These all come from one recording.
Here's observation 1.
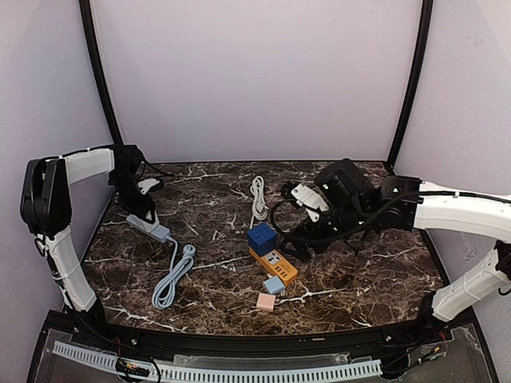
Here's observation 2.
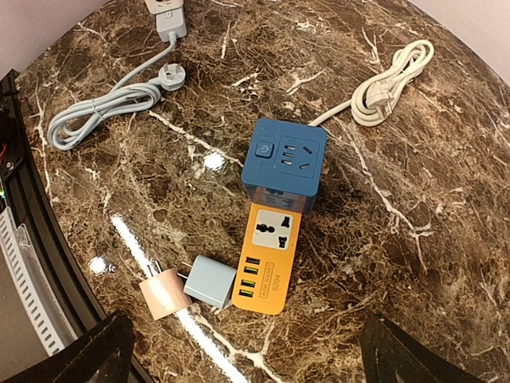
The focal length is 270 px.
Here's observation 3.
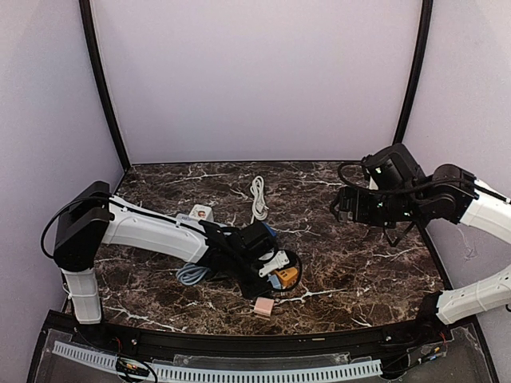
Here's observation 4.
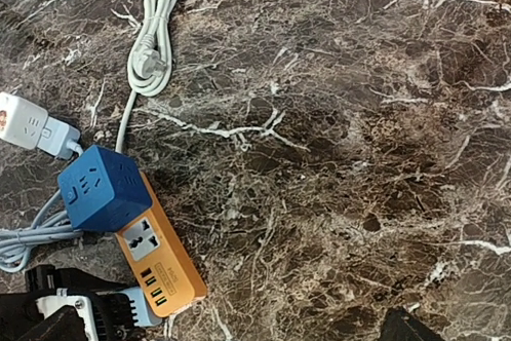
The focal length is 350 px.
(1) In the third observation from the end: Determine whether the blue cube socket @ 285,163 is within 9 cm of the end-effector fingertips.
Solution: nope
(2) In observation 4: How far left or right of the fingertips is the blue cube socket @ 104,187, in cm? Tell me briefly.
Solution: Roughly 11.1 cm to the left.
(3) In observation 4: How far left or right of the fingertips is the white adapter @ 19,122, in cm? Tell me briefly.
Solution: 26.4 cm to the left or so.
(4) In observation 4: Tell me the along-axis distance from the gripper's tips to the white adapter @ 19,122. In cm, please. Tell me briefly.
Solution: 29.7 cm or so.
